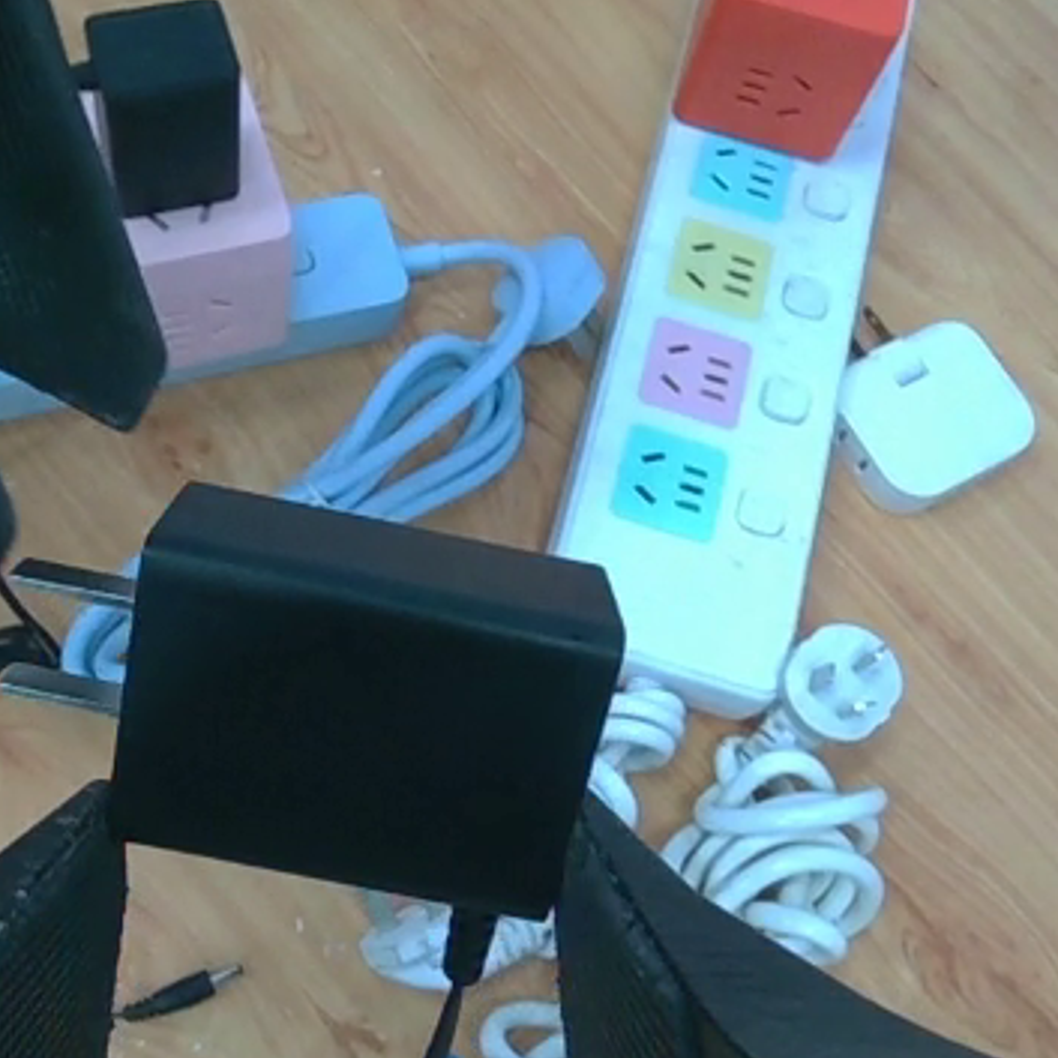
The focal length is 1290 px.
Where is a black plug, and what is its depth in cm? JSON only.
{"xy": [364, 690], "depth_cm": 12.8}
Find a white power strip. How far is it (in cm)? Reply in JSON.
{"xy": [708, 427], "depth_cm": 41.7}
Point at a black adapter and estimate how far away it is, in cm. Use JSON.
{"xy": [163, 52], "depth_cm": 31.2}
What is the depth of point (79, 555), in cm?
41.2
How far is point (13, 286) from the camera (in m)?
0.164
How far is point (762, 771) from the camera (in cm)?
37.7
